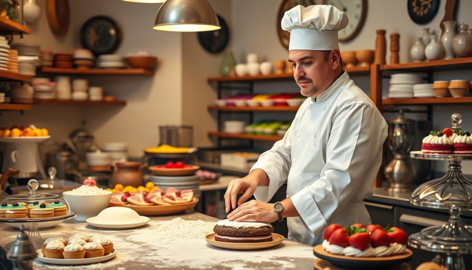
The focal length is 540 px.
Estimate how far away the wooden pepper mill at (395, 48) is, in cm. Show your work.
Edge pixels: (395, 32), (394, 64)
Real size ≈ 24.0 cm
Size in pixels = √((395 - 394)² + (64 - 32)²) = 32 px
Distance = focal length · real size / size in pixels = 540 · 24.0 / 32 = 405.0 cm
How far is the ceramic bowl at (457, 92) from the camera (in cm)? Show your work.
Edge pixels: (448, 90), (468, 90)
Real size ≈ 13.0 cm
Size in pixels = 468 - 448 = 20 px
Distance = focal length · real size / size in pixels = 540 · 13.0 / 20 = 351.0 cm
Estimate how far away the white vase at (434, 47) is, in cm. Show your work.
Edge pixels: (433, 34), (433, 60)
Real size ≈ 18.0 cm
Size in pixels = 60 - 34 = 26 px
Distance = focal length · real size / size in pixels = 540 · 18.0 / 26 = 373.8 cm
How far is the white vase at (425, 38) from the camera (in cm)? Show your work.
Edge pixels: (425, 27), (425, 46)
Real size ≈ 13.9 cm
Size in pixels = 46 - 27 = 19 px
Distance = focal length · real size / size in pixels = 540 · 13.9 / 19 = 395.1 cm
